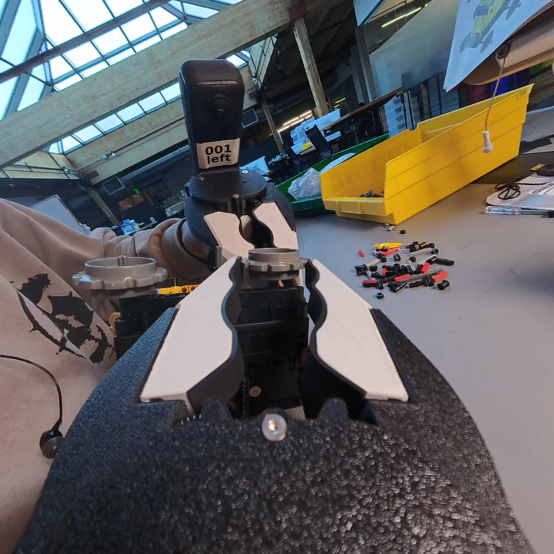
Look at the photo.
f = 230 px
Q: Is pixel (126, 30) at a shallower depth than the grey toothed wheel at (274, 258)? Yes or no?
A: no
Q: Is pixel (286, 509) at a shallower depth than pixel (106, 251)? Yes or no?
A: yes
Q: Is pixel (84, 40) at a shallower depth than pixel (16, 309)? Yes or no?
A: no
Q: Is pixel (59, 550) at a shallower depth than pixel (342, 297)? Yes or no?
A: yes
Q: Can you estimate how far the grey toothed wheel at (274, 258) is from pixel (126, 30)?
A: 771.8 cm
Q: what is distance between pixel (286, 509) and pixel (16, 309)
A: 34.6 cm
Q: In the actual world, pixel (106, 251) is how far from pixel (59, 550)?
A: 40.3 cm
